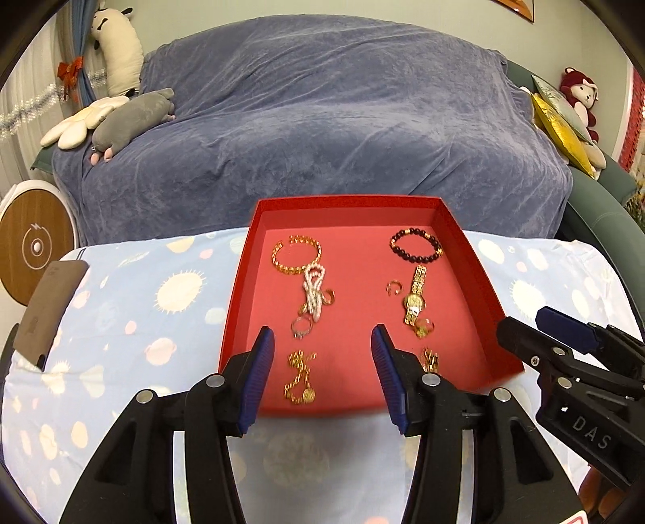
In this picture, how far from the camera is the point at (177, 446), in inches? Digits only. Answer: 5.9
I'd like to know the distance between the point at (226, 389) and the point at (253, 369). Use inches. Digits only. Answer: 0.6
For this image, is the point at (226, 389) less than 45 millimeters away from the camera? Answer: no
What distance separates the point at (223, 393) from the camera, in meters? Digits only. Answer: 0.070
